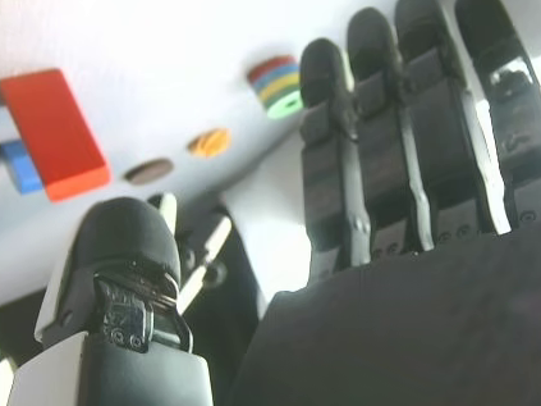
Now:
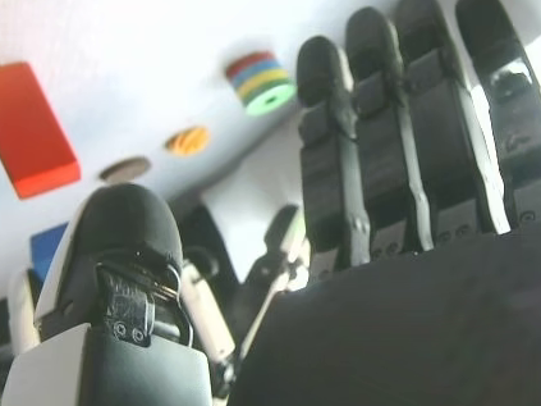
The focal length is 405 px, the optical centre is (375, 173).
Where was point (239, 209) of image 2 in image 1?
[258, 208]
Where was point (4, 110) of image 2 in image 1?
[37, 115]
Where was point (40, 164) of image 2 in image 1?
[71, 168]
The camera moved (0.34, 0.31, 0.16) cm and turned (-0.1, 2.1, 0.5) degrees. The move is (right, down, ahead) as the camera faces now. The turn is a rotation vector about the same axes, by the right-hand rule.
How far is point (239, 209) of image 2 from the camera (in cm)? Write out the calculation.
Same point in image 1: (258, 208)
Lens distortion: small
Without the rotation = (258, 208) rotated by (0.1, -2.1, -0.5) degrees = (242, 209)
Parallax in x = 242 - 239 = 3 px, too small to triangulate
Depth by eye ≈ 73.1 cm
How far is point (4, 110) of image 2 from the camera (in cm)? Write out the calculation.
Same point in image 1: (37, 115)
Lens distortion: too large to triangulate
Depth by eye ≈ 20.0 cm
